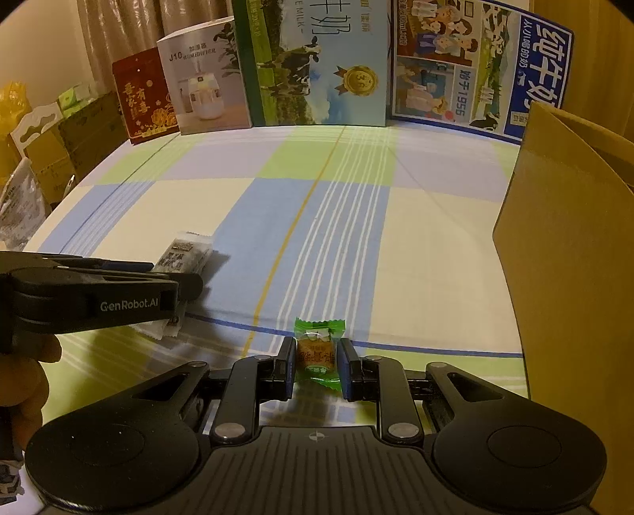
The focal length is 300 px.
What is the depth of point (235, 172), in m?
0.328
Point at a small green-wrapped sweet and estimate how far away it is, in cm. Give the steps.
Pixel: (317, 338)
Endpoints: (315, 381), (320, 321)
Size in pixels = √((320 - 315)² + (381 - 321)²) = 60 px
Actual size ≈ 3.1 cm
Depth = focal length × actual size / size in pixels = 300 × 3.1 / 60 = 15.5 cm
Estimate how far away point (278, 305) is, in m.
0.204
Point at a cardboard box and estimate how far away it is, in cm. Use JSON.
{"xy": [564, 227], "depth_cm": 11.8}
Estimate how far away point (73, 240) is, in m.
0.281
